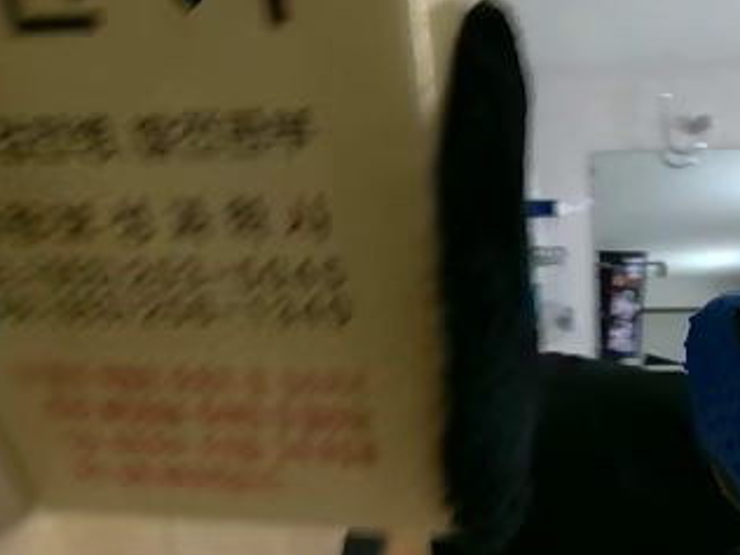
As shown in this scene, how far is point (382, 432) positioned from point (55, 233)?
0.07 metres

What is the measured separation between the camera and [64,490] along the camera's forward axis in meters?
0.21

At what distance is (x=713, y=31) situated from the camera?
6.887ft

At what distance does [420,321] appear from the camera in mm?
156

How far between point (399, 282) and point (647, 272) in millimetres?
2553

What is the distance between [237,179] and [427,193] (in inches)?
1.18

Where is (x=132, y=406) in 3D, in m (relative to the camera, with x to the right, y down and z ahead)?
(-0.047, 0.026, 0.184)

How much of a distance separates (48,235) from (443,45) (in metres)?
0.07

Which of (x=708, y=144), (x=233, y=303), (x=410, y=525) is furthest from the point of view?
(x=708, y=144)

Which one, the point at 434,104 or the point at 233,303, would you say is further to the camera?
the point at 233,303

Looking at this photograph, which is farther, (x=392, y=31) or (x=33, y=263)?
(x=33, y=263)

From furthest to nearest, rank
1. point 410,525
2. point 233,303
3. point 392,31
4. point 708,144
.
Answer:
point 708,144 → point 410,525 → point 233,303 → point 392,31

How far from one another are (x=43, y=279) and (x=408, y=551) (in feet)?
1.83

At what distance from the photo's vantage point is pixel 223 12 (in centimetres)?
12.9

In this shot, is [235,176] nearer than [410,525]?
Yes

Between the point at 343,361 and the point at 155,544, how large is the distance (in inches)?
5.48

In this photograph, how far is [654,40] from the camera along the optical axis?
217.7cm

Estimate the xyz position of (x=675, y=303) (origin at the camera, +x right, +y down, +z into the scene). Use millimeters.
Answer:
(878, 74, 2586)

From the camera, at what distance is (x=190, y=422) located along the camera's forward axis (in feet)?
0.60

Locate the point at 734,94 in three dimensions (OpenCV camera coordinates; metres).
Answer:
(0.943, -0.474, 2.326)

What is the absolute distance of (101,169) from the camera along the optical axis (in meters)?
0.15

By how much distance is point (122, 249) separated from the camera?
0.16 metres

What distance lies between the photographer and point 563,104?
247.7 centimetres
